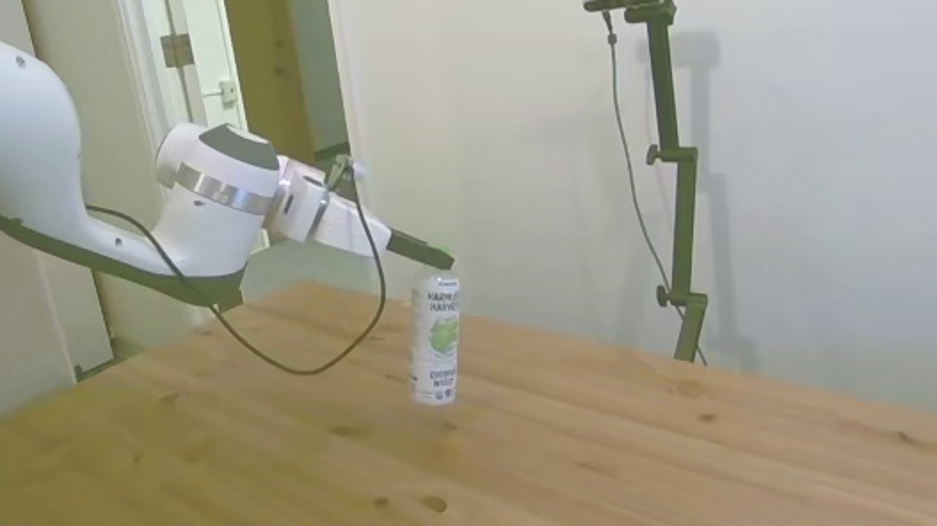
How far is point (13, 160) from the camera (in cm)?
50.4
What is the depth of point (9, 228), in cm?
54.9
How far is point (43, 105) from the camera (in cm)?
51.0
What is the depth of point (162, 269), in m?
0.655
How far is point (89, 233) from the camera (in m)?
0.588
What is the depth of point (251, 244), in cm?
71.2
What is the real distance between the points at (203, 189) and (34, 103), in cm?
19.2
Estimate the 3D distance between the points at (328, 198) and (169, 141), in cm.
18.0
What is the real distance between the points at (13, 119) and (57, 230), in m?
0.108
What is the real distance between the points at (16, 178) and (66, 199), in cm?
4.6
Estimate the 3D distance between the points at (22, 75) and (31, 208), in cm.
10.4
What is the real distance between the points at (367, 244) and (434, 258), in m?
0.126
